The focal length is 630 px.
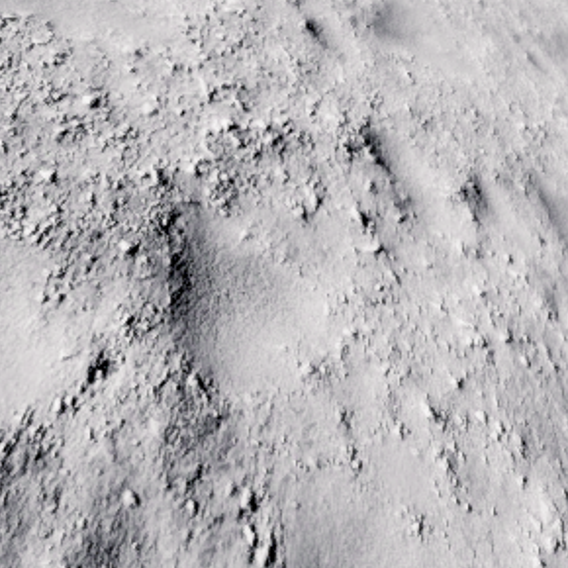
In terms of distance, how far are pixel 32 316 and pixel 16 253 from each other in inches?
12.1

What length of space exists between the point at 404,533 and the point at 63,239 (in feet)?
6.85

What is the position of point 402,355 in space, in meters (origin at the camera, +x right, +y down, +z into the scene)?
(0.70, 0.39, 3.73)

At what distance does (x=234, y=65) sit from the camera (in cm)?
439

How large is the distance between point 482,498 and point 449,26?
575 cm

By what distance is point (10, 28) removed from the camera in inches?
136

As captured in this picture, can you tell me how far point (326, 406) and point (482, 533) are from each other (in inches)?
40.5

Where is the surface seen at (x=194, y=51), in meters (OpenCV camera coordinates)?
(-0.62, -1.64, 4.24)

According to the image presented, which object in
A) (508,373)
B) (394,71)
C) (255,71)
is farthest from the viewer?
(394,71)

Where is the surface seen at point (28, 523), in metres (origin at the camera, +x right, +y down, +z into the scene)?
(-0.86, 0.79, 2.34)

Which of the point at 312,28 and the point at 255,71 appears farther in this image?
the point at 312,28

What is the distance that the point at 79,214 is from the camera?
10.1 ft

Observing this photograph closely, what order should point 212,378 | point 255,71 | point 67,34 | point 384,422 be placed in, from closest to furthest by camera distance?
point 212,378 < point 384,422 < point 67,34 < point 255,71

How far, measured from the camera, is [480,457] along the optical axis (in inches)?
143

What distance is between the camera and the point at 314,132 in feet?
14.7

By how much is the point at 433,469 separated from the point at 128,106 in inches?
103

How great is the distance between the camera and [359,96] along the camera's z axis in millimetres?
5099

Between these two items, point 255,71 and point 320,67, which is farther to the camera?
point 320,67

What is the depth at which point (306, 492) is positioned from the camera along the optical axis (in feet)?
9.69

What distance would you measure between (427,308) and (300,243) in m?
0.97

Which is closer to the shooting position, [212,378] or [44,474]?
[44,474]

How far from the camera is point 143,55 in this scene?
3.93 meters

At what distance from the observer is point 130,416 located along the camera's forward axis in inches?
107
